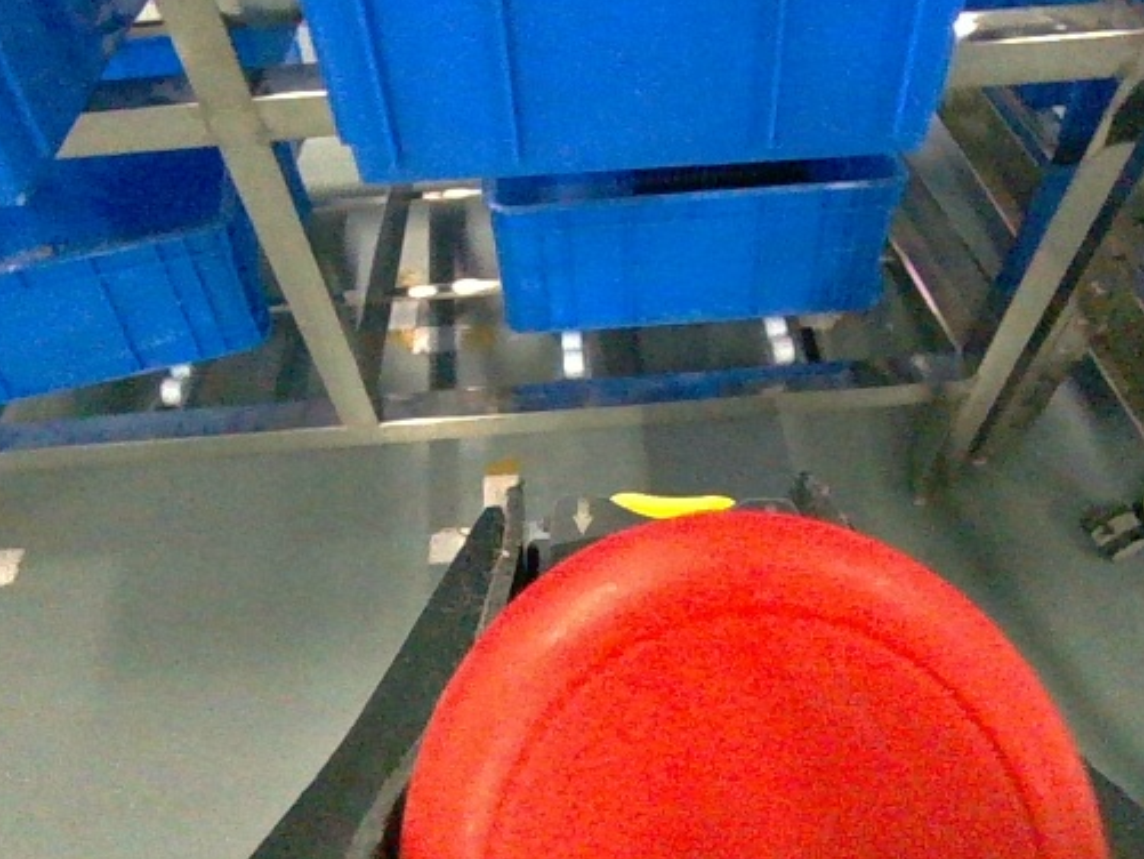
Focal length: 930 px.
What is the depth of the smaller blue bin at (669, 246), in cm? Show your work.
True size ≈ 40.0 cm
Edge pixels: (499, 257), (887, 234)
Apparent size = √((887 − 499)² + (257 − 234)²) = 389 px
Depth = focal length × true size ÷ apparent size = 930 × 40.0 ÷ 389 = 95.6 cm
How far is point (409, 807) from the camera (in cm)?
6.1
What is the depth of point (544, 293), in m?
0.98
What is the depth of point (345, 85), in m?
0.47
